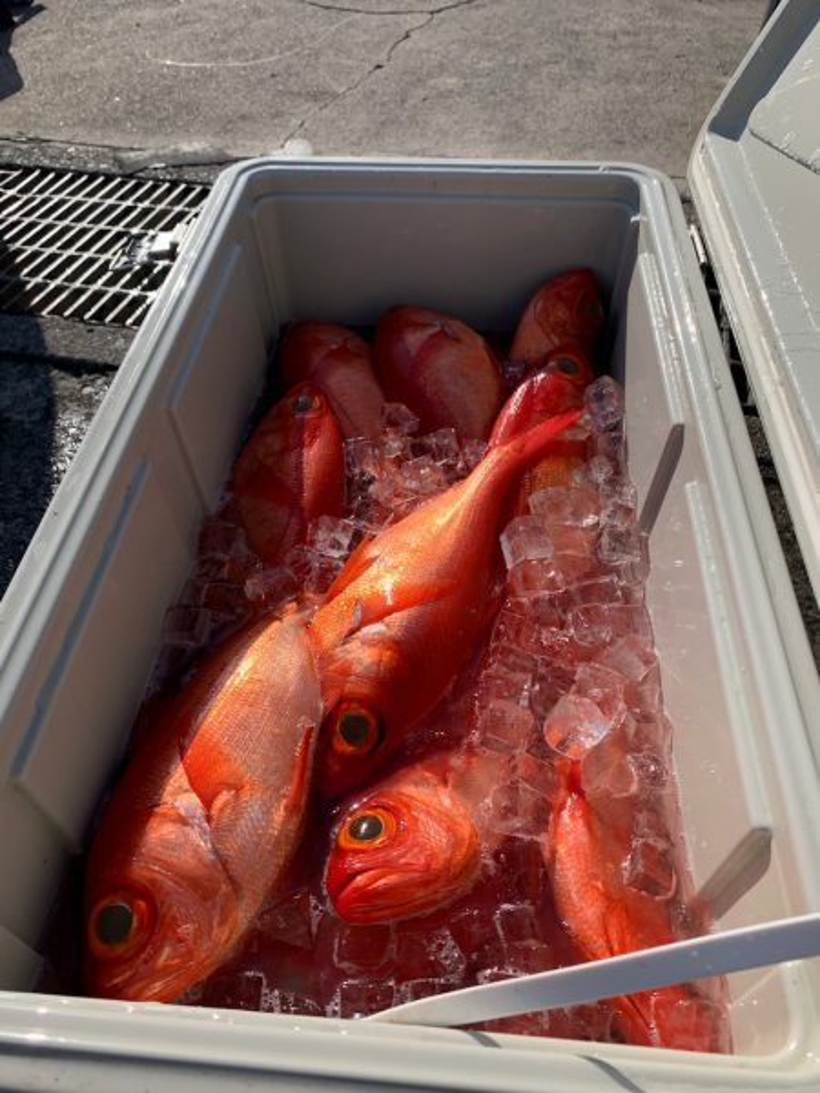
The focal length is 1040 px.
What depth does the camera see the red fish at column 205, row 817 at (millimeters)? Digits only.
612
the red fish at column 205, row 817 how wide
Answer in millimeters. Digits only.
109
